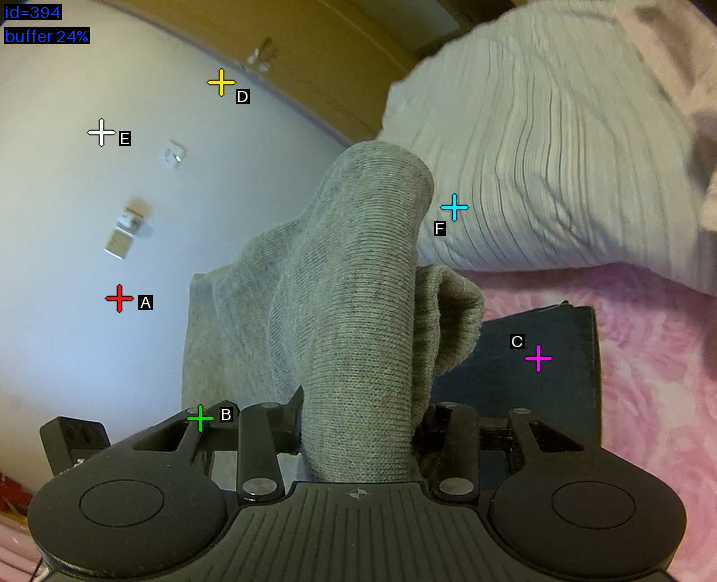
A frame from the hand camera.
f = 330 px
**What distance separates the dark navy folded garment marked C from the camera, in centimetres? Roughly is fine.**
26

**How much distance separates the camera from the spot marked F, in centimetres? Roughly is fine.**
36

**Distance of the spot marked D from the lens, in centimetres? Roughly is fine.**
108

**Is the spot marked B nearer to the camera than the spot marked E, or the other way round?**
spot marked B

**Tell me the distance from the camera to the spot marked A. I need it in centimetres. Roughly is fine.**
102

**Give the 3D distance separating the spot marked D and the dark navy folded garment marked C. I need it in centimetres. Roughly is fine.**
146

